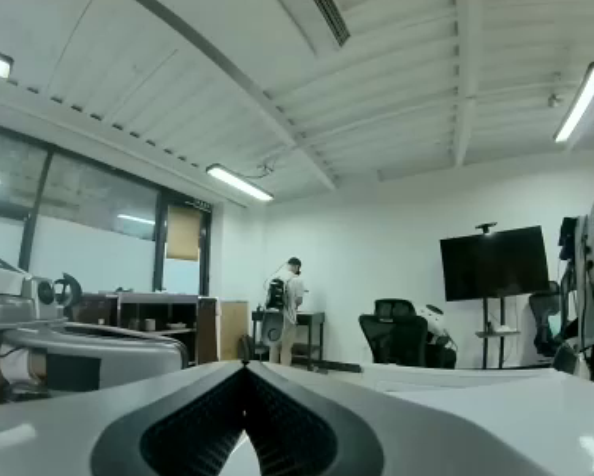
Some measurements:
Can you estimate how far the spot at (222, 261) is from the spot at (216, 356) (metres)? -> 1.78 meters
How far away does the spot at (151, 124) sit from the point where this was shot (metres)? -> 2.24 meters
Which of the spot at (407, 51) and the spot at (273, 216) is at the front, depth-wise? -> The spot at (407, 51)
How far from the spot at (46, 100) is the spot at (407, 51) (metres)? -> 3.36 meters
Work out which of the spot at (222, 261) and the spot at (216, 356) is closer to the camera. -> The spot at (216, 356)
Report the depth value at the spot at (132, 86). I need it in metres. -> 1.69 meters
